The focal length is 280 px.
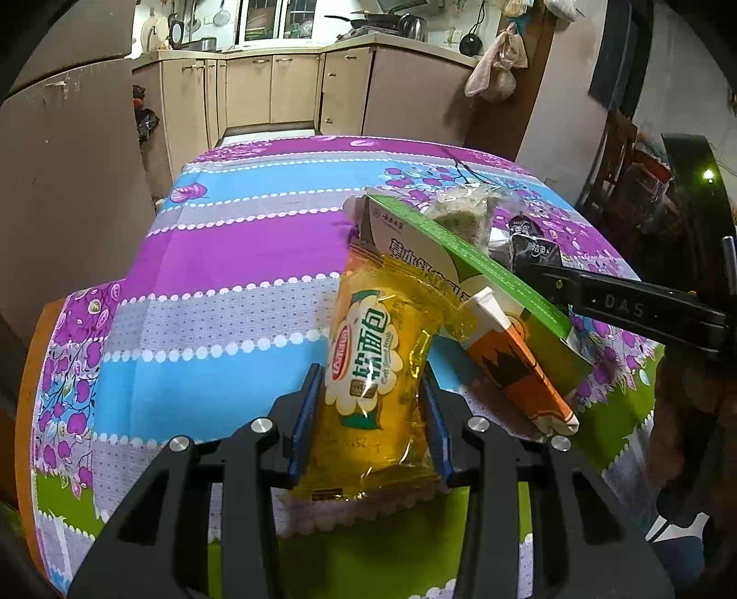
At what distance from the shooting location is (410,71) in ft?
2.762

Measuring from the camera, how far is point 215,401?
0.114 m

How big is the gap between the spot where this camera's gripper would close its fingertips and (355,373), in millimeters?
40

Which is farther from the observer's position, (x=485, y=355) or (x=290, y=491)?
(x=485, y=355)

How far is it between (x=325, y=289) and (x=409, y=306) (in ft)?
0.241

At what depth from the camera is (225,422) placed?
0.109 m

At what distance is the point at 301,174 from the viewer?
0.899 feet

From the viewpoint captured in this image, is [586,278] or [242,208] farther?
[242,208]

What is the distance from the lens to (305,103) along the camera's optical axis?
199.7 centimetres

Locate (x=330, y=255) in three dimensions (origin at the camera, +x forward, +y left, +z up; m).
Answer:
(0.192, 0.028, 0.034)

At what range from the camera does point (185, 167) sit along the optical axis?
0.864ft

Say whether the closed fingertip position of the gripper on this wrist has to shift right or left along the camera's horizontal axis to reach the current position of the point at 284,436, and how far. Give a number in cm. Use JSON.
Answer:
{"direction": "left", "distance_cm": 2.5}

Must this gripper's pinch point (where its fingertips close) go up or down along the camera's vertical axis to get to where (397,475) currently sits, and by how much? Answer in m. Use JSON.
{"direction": "down", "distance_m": 0.027}

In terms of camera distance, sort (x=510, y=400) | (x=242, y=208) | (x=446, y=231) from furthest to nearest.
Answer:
(x=242, y=208), (x=446, y=231), (x=510, y=400)

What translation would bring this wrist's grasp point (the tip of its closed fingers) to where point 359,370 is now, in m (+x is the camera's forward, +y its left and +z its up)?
(-0.037, 0.004, 0.013)

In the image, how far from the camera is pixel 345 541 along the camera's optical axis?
0.084m

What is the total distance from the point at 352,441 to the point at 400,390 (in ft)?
0.081

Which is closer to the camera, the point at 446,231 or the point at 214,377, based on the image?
the point at 214,377

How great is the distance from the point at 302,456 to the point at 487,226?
16.8 cm

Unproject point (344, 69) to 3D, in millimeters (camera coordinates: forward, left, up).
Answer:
(1079, 135, 1216)

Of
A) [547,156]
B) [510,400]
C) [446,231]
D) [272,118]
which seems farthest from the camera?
[272,118]

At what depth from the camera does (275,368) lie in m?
0.132

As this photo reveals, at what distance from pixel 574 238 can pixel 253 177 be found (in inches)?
15.53

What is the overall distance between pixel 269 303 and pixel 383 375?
0.092 metres

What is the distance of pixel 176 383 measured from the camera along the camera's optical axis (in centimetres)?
11.4

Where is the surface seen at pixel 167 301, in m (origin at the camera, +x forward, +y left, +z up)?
(0.145, 0.128, 0.002)

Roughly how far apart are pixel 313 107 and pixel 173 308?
8.635ft
